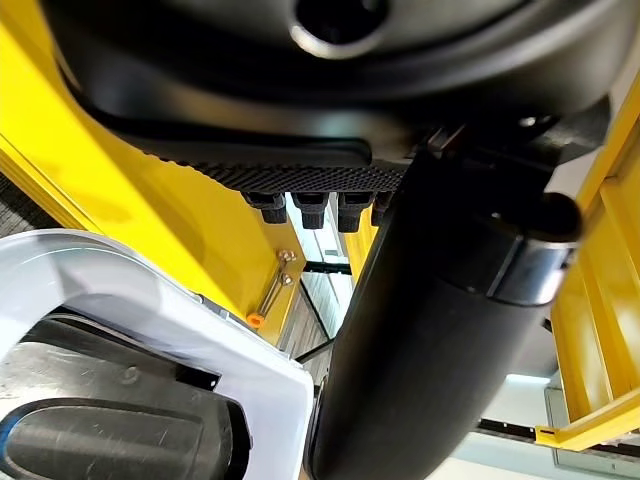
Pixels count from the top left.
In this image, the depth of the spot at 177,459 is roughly 267 millimeters.
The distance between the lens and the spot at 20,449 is 157 millimeters.
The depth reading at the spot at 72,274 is 127 millimeters.
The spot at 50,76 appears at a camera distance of 316 millimeters.
